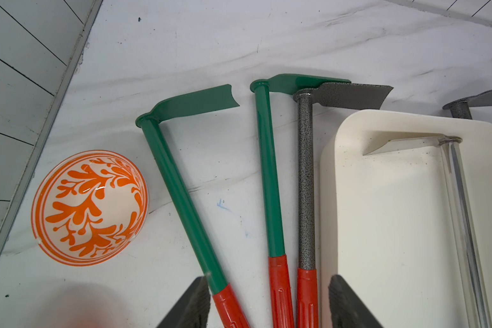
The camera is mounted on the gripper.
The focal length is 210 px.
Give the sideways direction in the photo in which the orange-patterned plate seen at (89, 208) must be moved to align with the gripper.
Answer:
Right
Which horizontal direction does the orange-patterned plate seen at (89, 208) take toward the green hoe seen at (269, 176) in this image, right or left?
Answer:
Right
